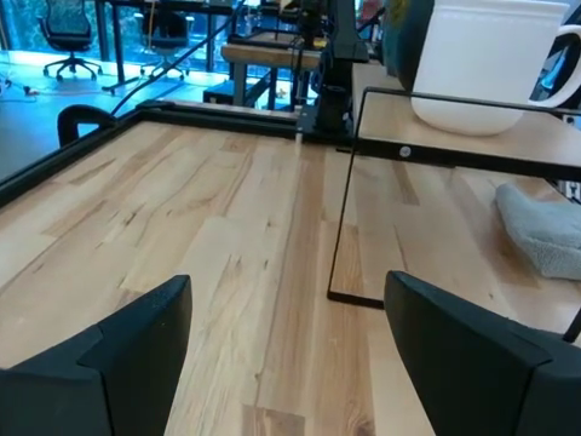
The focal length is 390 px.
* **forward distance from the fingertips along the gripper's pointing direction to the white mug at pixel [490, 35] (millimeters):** 205
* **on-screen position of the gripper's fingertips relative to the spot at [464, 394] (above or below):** above
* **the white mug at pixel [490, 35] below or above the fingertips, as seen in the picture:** above
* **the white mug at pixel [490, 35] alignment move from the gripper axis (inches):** right: 6.2, up: 3.4
